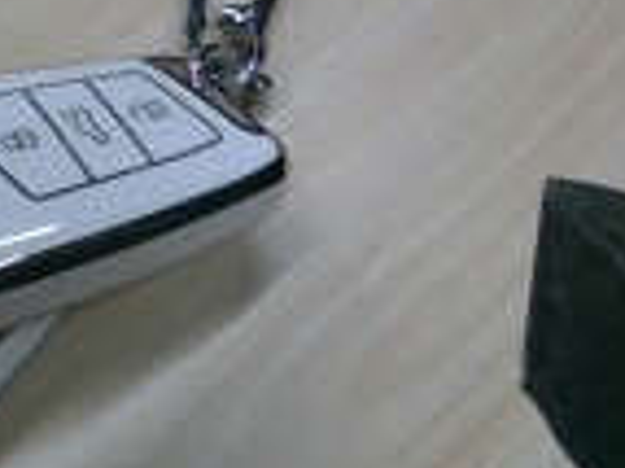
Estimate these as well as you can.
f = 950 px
the spot at (413, 229) distance to camera: 18 cm.
the spot at (242, 264) distance to camera: 17 cm.
the spot at (491, 225) distance to camera: 18 cm.
